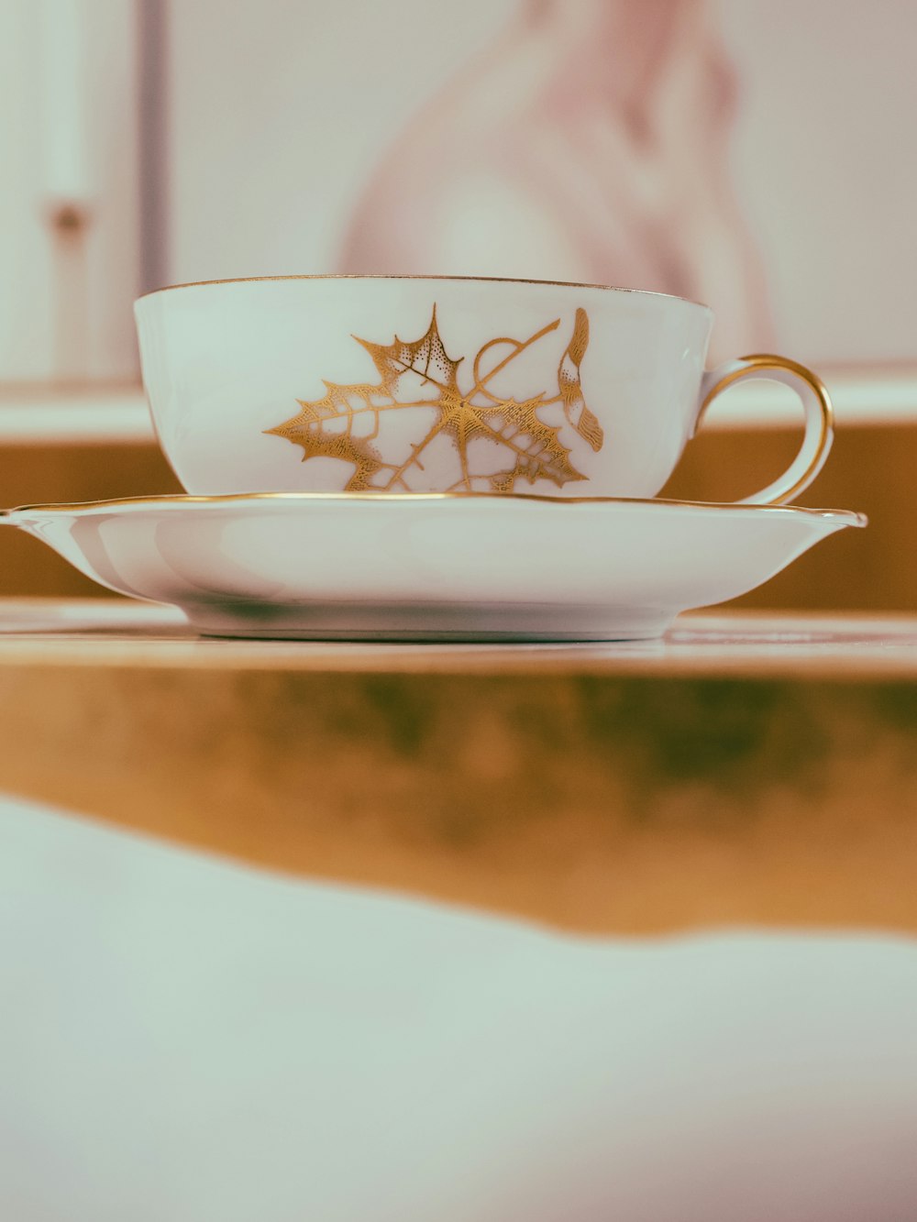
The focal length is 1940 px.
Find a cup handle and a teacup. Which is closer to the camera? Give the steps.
Cup handle: at (811, 408), depth ≈ 36.3 cm
Teacup: at (439, 389), depth ≈ 31.7 cm
Comparison: 31.7 < 36.3
Closer: teacup
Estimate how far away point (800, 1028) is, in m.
0.25
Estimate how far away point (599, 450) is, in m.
0.33
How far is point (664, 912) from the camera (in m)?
0.25
